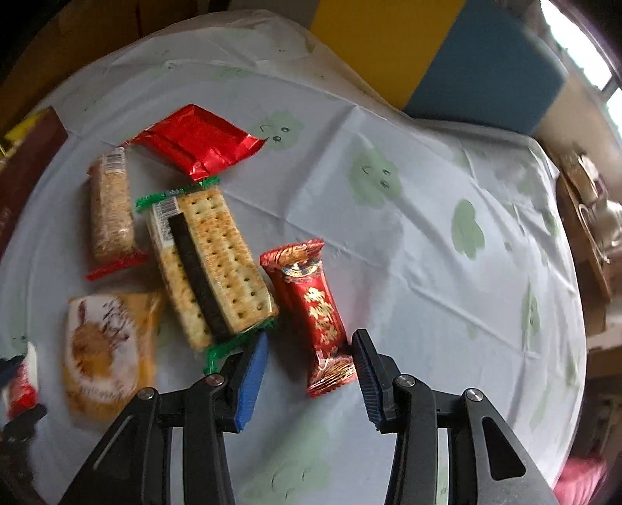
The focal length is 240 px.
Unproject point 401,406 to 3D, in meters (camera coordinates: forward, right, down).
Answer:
(0.067, 0.031, 0.046)

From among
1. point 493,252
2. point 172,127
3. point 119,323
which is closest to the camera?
point 119,323

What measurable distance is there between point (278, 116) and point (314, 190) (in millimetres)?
89

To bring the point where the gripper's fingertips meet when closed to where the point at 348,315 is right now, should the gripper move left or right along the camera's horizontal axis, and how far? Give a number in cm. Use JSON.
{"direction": "right", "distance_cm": 2.2}

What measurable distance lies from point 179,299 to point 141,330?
27 millimetres

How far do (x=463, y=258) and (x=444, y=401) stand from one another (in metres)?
0.141

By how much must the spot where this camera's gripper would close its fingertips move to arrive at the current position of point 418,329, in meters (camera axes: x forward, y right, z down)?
(0.013, 0.071, 0.002)

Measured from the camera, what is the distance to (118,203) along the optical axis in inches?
4.19

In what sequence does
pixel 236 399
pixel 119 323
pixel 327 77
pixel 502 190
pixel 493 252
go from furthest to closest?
pixel 327 77 → pixel 502 190 → pixel 493 252 → pixel 119 323 → pixel 236 399

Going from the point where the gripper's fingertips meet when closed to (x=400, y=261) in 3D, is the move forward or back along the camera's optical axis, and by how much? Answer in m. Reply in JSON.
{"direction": "forward", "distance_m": 0.026}

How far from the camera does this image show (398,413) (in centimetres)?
6.5

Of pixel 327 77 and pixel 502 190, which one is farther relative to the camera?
pixel 327 77

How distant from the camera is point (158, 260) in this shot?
10.5 centimetres

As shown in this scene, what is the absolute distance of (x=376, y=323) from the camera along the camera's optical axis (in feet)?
0.454

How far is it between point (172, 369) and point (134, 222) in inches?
3.86

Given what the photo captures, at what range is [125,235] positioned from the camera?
10.5 cm

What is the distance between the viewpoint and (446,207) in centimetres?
18.3

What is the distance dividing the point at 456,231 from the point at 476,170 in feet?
1.241

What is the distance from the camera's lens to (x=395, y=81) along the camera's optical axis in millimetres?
491

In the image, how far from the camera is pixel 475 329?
0.494ft

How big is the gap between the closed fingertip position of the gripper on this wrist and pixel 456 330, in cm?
10.9

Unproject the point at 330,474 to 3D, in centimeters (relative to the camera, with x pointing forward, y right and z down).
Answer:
(10.2, 1.3, 12.0)

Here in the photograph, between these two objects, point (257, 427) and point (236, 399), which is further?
point (257, 427)

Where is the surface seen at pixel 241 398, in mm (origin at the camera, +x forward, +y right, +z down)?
(68, -22, 42)

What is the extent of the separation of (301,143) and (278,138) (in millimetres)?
19

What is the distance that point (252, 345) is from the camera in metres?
0.098

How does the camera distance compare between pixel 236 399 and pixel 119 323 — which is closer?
pixel 236 399
